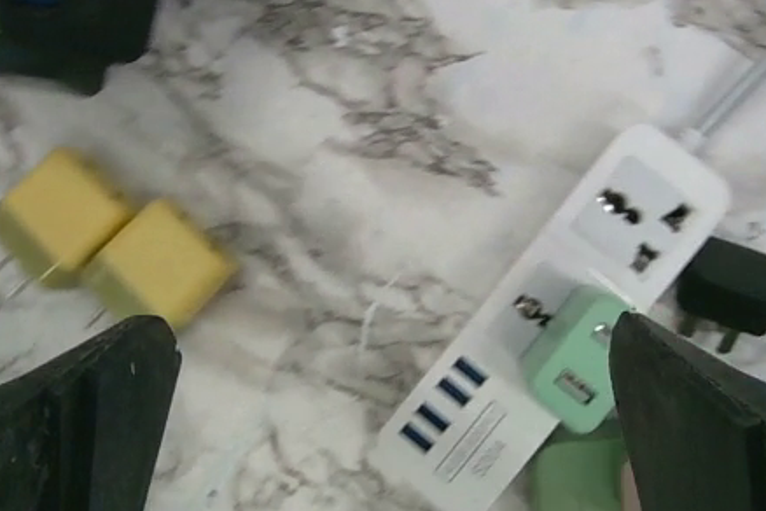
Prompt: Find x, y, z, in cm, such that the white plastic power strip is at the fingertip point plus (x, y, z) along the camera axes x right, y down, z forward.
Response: (7.9, -1.7, 12.6)

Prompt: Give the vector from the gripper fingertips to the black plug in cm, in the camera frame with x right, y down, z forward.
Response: (11.8, -0.2, 11.8)

